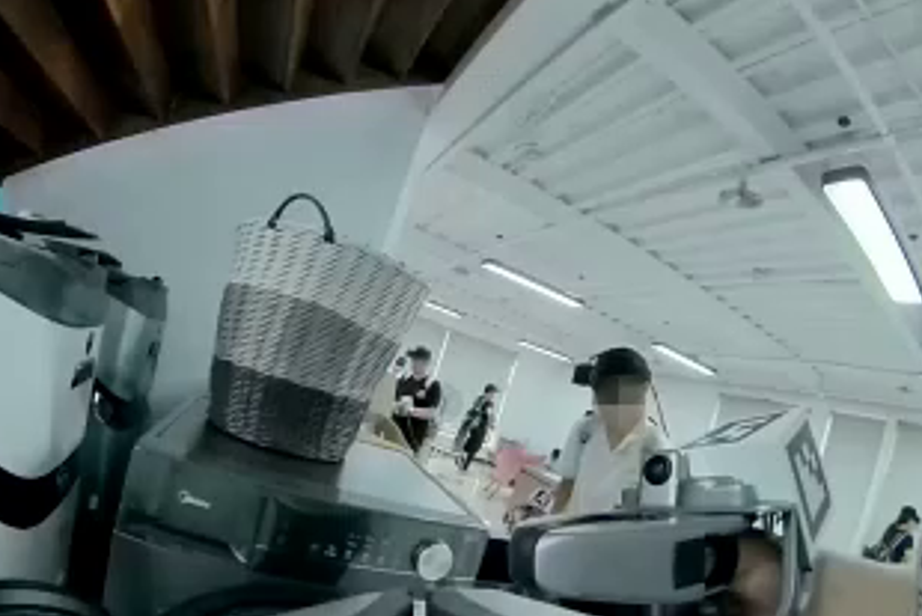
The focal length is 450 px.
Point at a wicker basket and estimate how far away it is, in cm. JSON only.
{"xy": [319, 310], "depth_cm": 78.8}
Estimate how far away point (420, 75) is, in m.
1.931
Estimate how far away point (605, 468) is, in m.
1.422
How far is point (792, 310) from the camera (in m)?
3.070
